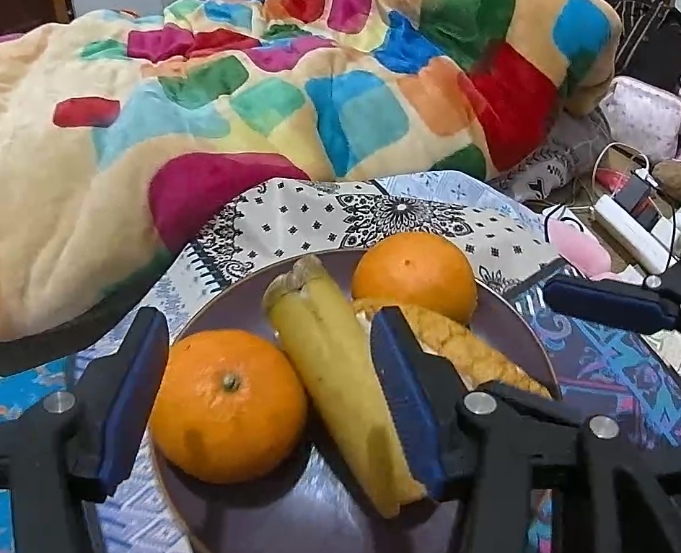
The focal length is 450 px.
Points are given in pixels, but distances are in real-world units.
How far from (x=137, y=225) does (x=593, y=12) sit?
62.3 cm

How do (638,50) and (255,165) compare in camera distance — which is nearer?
(255,165)

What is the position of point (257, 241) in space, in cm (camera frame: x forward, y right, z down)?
(35.7, -6.8, -2.8)

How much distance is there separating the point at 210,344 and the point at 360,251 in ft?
0.40

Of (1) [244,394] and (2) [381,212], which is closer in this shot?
(1) [244,394]

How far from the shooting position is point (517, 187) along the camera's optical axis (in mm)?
602

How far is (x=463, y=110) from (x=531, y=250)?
288 millimetres

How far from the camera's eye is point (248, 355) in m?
0.17

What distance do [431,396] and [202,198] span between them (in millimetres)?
310

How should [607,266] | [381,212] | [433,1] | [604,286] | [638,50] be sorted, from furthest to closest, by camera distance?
[638,50]
[433,1]
[607,266]
[381,212]
[604,286]

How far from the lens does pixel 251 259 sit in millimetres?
353

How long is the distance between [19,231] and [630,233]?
2.487ft

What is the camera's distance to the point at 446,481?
7.1 centimetres

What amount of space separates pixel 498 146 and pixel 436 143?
0.10 m

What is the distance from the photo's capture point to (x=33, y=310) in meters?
0.33

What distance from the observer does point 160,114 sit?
1.319ft

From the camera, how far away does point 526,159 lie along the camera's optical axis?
58.2cm

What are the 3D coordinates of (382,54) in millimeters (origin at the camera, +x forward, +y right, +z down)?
(632, 75, -342)

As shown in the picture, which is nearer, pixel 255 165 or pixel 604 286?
pixel 604 286

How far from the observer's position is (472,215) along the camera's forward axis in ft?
1.06

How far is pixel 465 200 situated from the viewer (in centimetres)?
49.3

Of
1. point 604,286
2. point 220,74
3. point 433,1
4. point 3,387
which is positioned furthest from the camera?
point 433,1

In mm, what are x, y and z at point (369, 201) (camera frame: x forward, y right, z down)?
(343, 23, -58)
